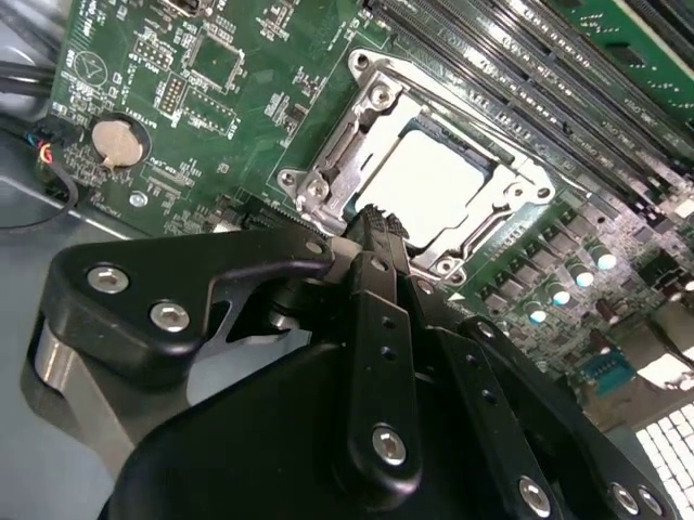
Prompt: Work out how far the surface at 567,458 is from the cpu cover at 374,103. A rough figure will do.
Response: roughly 13 cm

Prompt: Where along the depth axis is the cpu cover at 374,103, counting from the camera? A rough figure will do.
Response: roughly 16 cm

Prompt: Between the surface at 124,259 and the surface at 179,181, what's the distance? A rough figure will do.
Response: roughly 12 cm

